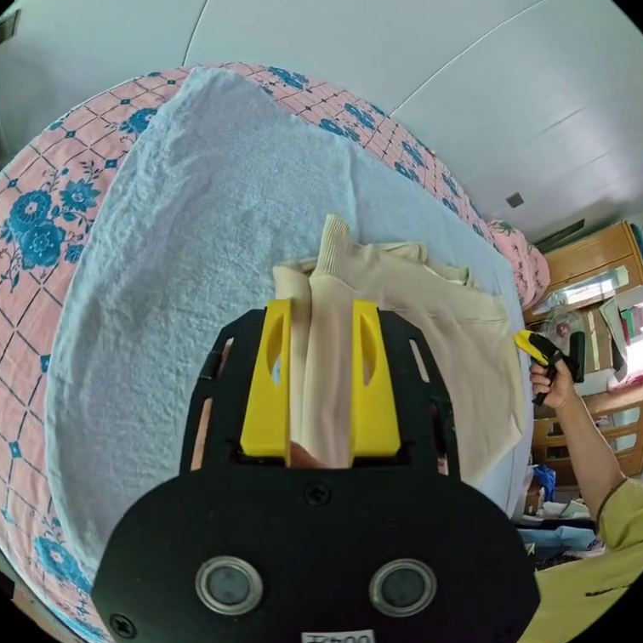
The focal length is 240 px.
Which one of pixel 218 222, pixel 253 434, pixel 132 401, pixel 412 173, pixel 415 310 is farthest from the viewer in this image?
pixel 412 173

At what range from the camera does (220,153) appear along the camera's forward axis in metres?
0.218

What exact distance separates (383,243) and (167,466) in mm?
357

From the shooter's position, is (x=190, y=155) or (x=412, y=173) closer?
(x=190, y=155)

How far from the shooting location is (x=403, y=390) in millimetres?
78

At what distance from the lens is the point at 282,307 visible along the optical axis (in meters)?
0.112

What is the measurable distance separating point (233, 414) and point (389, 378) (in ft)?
0.175

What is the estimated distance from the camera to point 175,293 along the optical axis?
17.7 cm

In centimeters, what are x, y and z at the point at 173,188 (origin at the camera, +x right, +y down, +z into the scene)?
(-13.8, -12.1, 17.6)

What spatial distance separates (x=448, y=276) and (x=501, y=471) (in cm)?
53.5

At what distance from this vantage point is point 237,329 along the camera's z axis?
98 mm

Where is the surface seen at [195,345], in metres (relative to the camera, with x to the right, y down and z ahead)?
(-0.103, 0.021, 0.180)

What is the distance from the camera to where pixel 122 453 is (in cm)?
12.6

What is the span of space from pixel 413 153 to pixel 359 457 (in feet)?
2.547

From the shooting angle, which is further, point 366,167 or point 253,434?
point 366,167

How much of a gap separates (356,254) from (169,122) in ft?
0.856

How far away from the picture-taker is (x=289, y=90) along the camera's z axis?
13.31 inches

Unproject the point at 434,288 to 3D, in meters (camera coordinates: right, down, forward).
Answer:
(0.179, -0.050, 0.356)

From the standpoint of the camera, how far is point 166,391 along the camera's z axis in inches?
6.28

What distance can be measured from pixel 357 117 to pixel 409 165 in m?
0.179

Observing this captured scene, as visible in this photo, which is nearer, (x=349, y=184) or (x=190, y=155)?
(x=190, y=155)

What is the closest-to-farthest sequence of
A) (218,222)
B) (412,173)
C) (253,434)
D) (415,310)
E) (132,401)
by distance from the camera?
(253,434) → (132,401) → (218,222) → (415,310) → (412,173)

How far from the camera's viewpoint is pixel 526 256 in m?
1.303
